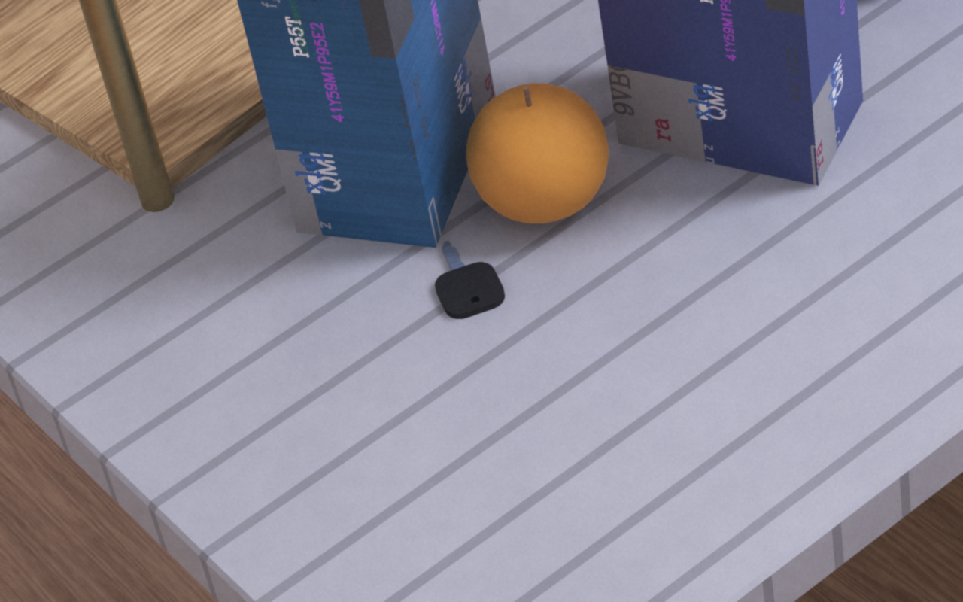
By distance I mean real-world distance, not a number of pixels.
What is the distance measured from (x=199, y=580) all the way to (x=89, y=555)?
1184 millimetres

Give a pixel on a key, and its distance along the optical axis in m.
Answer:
(467, 286), 1.311 m

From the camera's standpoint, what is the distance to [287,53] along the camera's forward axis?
127.0cm

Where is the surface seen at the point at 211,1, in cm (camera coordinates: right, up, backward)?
(-13.2, 14.6, -146.1)

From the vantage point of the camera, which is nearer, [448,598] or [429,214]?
[448,598]

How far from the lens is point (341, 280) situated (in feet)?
4.361

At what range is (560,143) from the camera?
129.7 cm

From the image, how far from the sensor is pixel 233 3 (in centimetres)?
145.7

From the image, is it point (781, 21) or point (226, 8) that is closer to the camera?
point (781, 21)

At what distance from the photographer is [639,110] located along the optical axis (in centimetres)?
134.3

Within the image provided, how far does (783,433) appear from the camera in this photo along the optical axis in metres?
1.231

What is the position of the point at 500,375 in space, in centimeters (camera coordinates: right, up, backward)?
(0.8, -3.2, -127.6)

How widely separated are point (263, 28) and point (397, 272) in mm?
132

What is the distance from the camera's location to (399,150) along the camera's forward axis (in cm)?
129.4

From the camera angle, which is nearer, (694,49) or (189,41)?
(694,49)

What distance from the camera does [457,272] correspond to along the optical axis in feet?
4.323

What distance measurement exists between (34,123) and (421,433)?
0.293m

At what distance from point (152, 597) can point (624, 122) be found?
112.1 cm
